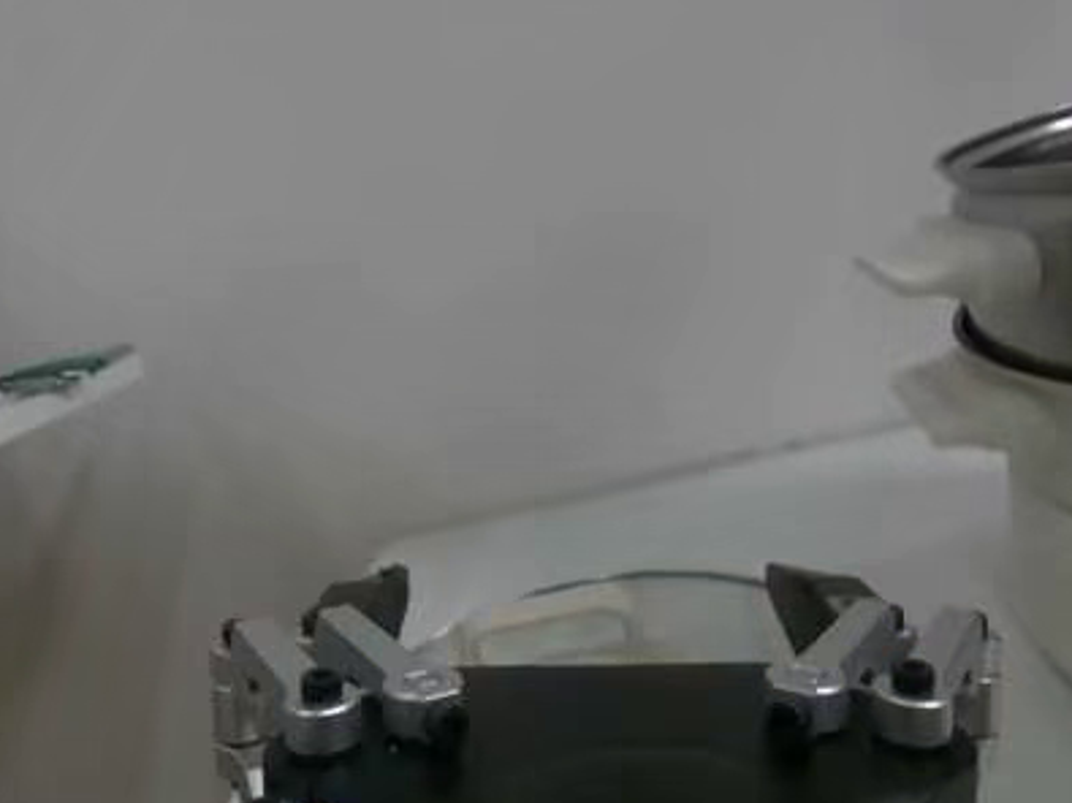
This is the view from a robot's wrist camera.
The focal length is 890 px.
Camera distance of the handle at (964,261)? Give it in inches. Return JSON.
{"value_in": 12.1}
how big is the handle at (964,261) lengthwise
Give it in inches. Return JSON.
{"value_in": 2.1}
